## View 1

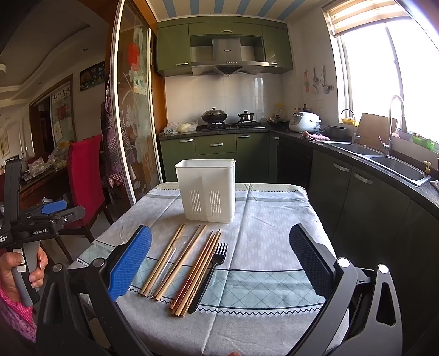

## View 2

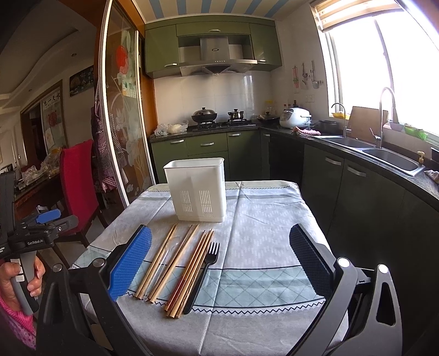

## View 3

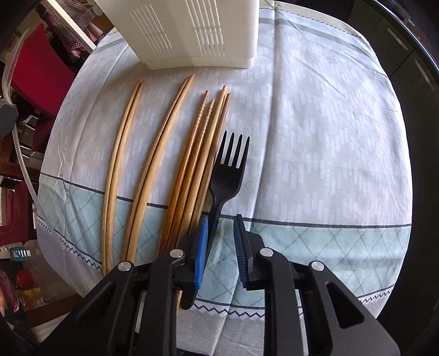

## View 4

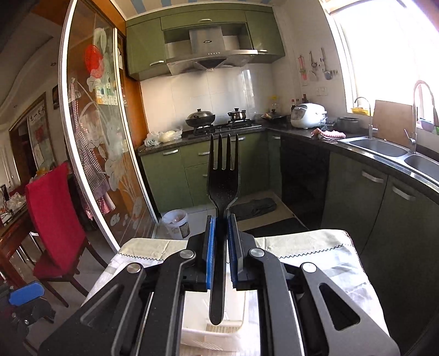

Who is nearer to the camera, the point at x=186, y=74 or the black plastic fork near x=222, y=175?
black plastic fork near x=222, y=175
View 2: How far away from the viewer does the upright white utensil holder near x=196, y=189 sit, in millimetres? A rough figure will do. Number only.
402
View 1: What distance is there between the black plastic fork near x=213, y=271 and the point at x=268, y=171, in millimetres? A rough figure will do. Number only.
1913
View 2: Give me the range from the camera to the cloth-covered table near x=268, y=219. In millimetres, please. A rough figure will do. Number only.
424
